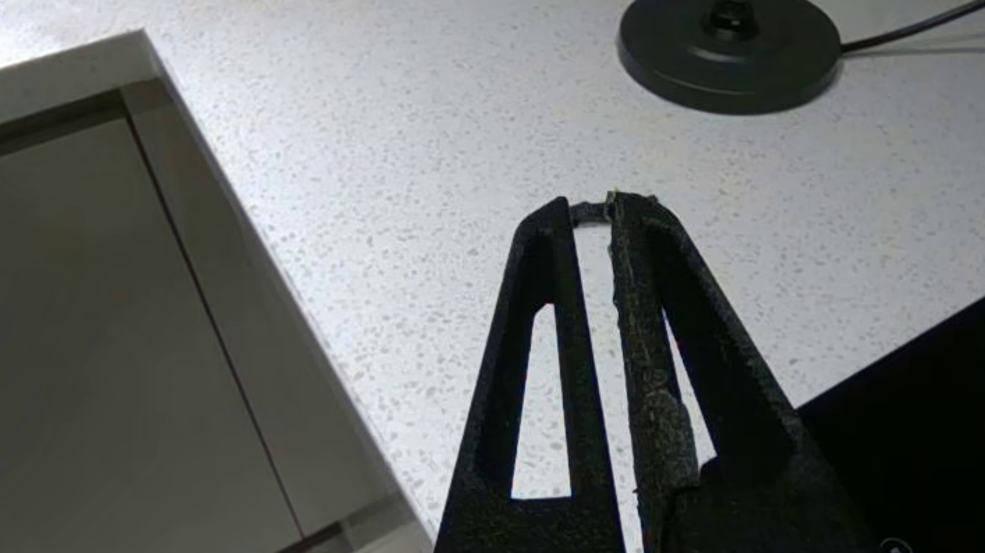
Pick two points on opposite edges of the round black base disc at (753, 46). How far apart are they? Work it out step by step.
Physical size ≈ 13.8 cm
Edge pixels: (619, 46), (840, 46)
Size in pixels = 840 - 619 = 221 px
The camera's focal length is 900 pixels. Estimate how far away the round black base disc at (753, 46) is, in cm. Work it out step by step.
Distance = focal length · physical size / size in pixels = 900 · 13.8 / 221 = 56.2 cm
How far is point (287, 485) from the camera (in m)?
1.05
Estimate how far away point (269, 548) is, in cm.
111.0
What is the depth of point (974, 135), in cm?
52.1
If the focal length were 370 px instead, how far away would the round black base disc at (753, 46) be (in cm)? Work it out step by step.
Distance = focal length · physical size / size in pixels = 370 · 13.8 / 221 = 23.1 cm
